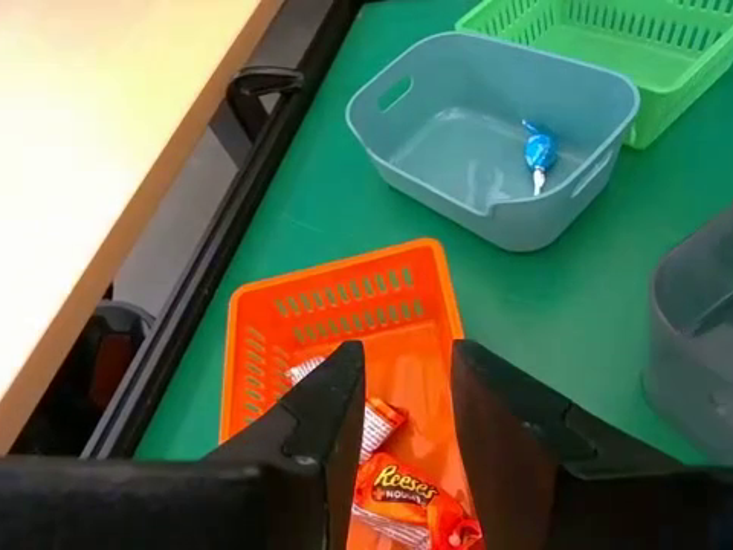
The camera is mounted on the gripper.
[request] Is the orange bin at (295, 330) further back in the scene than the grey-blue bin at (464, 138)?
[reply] no
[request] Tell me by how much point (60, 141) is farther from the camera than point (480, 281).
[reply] ~20.0 cm
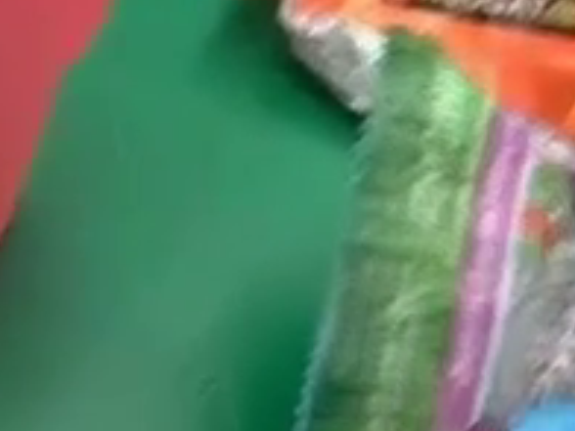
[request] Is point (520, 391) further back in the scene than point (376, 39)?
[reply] no
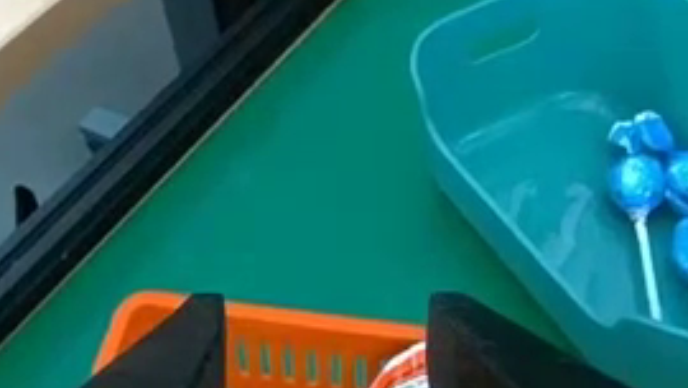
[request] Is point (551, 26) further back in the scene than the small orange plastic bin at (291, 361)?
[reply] yes
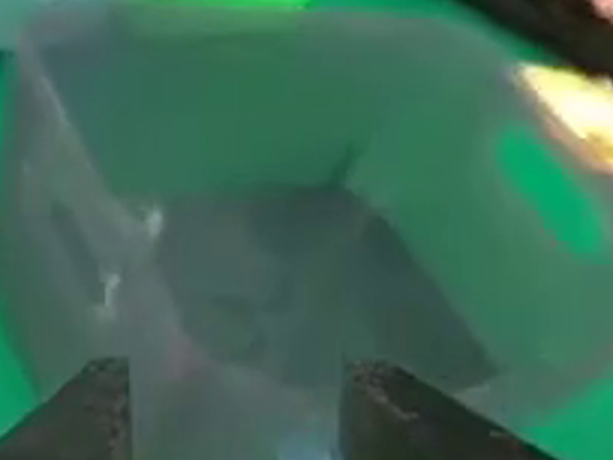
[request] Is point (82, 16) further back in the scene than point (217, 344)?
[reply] no
